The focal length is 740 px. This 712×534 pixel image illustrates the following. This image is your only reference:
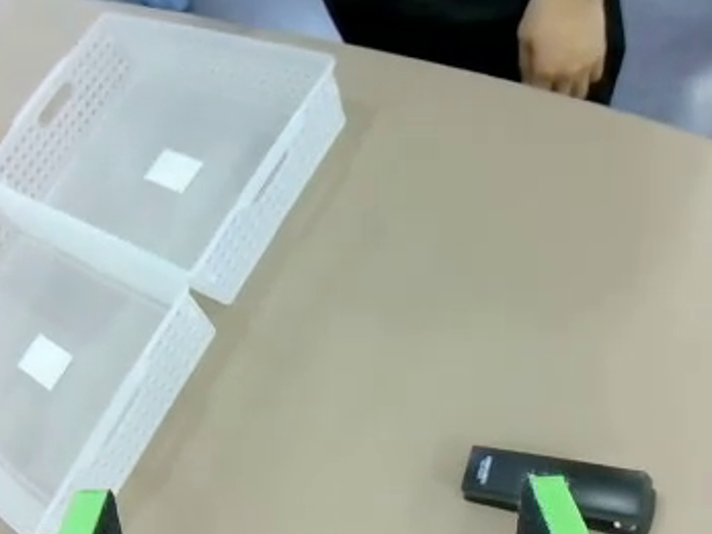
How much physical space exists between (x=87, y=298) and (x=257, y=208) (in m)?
0.19

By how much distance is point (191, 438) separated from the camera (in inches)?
21.09

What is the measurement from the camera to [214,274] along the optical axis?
1.776ft

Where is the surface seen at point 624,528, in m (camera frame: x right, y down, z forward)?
(0.159, 0.151, 0.398)

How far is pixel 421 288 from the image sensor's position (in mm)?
543

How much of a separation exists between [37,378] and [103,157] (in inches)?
9.11

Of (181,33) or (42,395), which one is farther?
(181,33)

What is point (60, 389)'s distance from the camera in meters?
0.59

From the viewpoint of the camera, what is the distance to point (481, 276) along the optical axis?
53.4 cm

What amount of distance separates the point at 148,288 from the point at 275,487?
0.20 meters

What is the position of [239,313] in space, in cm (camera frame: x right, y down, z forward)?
(-9.1, 3.6, 57.6)

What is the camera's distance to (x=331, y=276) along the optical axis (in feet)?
1.86

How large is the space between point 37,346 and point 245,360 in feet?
0.67

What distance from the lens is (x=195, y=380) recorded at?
55.8cm

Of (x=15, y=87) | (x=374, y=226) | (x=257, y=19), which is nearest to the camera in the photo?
(x=374, y=226)

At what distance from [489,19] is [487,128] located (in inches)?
8.48

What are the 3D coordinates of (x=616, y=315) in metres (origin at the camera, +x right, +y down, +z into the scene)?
(0.179, 0.032, 0.492)

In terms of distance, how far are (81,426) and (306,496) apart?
0.20 m

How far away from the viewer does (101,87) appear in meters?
0.72

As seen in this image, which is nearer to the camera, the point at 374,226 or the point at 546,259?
the point at 546,259

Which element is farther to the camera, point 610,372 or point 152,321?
point 152,321

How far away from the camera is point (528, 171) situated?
56.4 centimetres

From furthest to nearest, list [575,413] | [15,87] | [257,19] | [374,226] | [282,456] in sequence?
[257,19]
[15,87]
[374,226]
[282,456]
[575,413]
